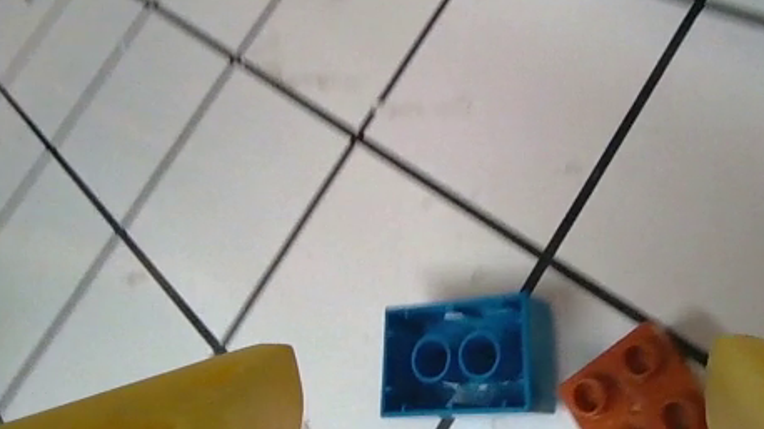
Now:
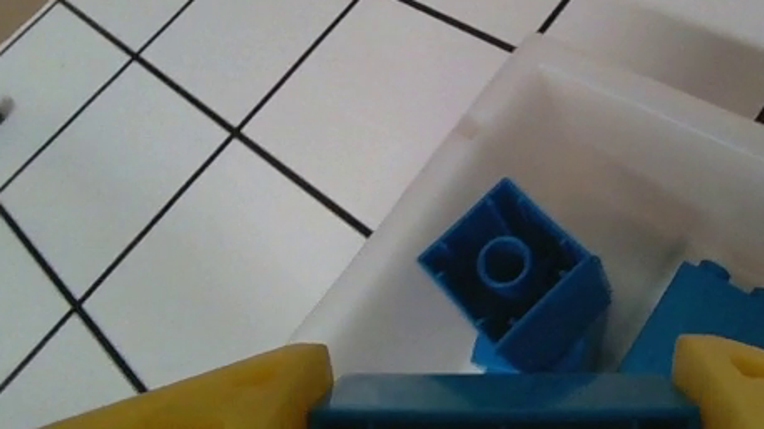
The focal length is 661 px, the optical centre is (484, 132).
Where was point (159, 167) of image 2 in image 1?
out of view
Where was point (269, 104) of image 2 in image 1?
out of view
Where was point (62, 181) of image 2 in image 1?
out of view
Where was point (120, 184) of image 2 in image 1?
out of view
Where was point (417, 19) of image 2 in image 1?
out of view
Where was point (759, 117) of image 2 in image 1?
out of view
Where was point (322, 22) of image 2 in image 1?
out of view
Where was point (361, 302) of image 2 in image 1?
out of view
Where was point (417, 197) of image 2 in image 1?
out of view
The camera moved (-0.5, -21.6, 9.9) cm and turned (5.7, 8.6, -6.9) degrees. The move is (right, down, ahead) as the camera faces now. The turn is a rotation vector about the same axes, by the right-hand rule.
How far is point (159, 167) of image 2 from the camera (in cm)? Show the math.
Match in image 1: out of view, so can't triangulate
Depth by eye: about 31.4 cm
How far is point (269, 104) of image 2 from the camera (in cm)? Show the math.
Match in image 1: out of view, so can't triangulate
Depth by eye: about 31.5 cm
